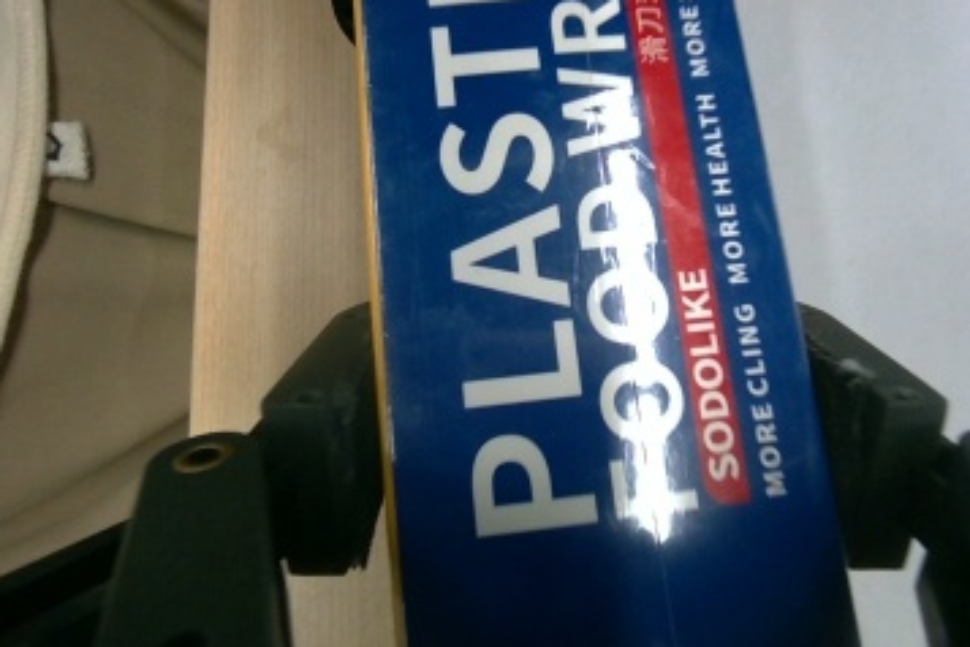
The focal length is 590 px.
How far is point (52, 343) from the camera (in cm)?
17.3
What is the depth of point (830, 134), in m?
0.174
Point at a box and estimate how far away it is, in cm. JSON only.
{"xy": [612, 509], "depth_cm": 7.2}
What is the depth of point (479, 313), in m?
0.076
